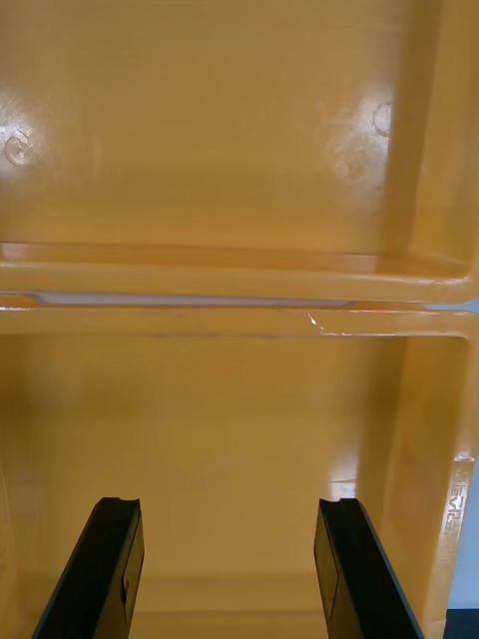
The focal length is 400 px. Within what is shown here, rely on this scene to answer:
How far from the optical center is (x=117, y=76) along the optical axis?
0.772 ft

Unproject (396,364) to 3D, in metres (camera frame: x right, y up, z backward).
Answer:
(0.122, -0.034, -0.289)

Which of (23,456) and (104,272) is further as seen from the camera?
(23,456)

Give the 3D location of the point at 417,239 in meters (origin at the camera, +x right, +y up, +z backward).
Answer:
(0.126, 0.054, -0.264)

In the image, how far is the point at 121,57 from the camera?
9.16 inches

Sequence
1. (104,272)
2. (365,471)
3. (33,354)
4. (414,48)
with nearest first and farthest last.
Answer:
(104,272) → (414,48) → (33,354) → (365,471)

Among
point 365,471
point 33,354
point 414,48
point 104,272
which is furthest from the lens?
point 365,471

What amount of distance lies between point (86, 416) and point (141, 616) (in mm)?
195

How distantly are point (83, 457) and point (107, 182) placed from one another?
0.202 m

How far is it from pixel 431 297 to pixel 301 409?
0.126 meters

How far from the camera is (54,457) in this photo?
0.299 meters

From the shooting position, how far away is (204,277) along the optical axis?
0.207 metres

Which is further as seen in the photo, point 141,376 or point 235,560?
point 235,560

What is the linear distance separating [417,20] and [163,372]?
0.901 feet

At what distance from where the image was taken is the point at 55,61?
232 millimetres

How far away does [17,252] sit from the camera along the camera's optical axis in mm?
234

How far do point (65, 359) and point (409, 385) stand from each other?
250 mm

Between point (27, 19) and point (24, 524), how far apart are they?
0.353 meters

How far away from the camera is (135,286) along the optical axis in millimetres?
206

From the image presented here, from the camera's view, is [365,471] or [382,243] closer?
[382,243]

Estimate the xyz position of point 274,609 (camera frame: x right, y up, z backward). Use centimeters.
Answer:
(3.9, -25.5, -34.2)

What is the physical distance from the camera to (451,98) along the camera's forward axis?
0.238 meters

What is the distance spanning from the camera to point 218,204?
0.255m
